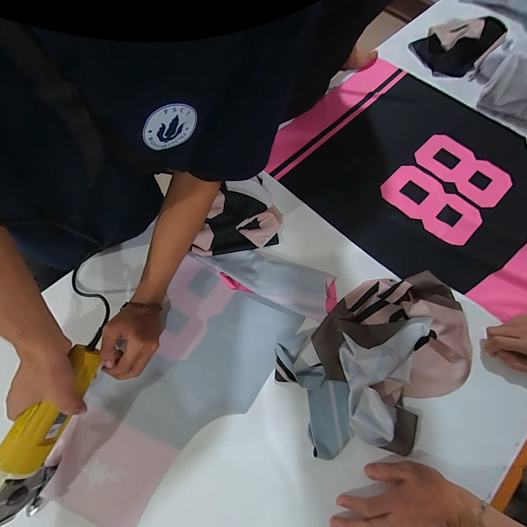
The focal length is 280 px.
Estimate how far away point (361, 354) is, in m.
0.463
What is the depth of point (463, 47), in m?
0.787
